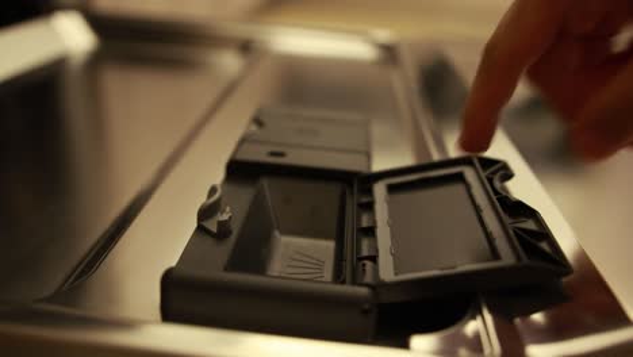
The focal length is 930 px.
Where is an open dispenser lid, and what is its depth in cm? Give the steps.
Position in the image: (451, 233)
Edge pixels: (359, 225), (556, 244)
Size in pixels = √((556 - 359)² + (244 - 225)²) = 198 px
Real size ≈ 7.5 cm
Distance from the camera = focal length × real size / size in pixels = 930 × 7.5 / 198 = 35.2 cm
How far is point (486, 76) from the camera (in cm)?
34.6
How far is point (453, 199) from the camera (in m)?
0.380
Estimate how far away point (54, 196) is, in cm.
42.6
